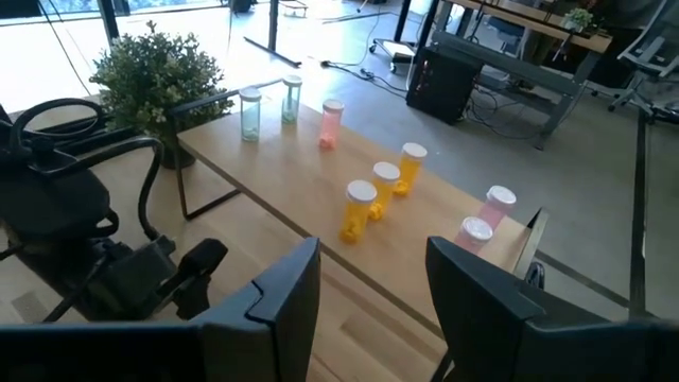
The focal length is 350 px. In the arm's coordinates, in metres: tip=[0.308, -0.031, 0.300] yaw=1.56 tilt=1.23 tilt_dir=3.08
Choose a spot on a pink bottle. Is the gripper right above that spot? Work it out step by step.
Pink bottle: at (474, 235)
Going straight down, the gripper lands: below the picture
Gap right in the picture ≈ 0.117 m
Gap up in the picture ≈ 0.127 m
Picture right, in the arm's axes = (cos(yaw), sin(yaw)) = (cos(1.56), sin(1.56)) = (0.011, 1.000)
Picture up, in the arm's axes = (-sin(yaw), cos(yaw)) = (-1.000, 0.011)
Move = gap right × picture right + gap up × picture up = 0.117 × (0.011, 1.000) + 0.127 × (-1.000, 0.011) = (-0.126, 0.118) m
New position = tip + move = (0.308, -0.031) + (-0.126, 0.118) = (0.182, 0.087) m
Distance to move = √((-0.126)² + 0.118²) = 0.173 m
Lined up (within 0.02 m)? 0.173 ≥ 0.02, so no
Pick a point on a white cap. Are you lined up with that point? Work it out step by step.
White cap: at (362, 191)
Going straight down, the gripper lands: below the picture
Gap right in the picture ≈ 0.020 m
Gap up in the picture ≈ 0.161 m
Picture right, in the arm's axes = (cos(yaw), sin(yaw)) = (cos(1.56), sin(1.56)) = (0.011, 1.000)
Picture up, in the arm's axes = (-sin(yaw), cos(yaw)) = (-1.000, 0.011)
Move = gap right × picture right + gap up × picture up = 0.020 × (0.011, 1.000) + 0.161 × (-1.000, 0.011) = (-0.161, 0.022) m
New position = tip + move = (0.308, -0.031) + (-0.161, 0.022) = (0.147, -0.009) m
Distance to move = √((-0.161)² + 0.022²) = 0.162 m
Lined up (within 0.02 m)? 0.162 ≥ 0.02, so no
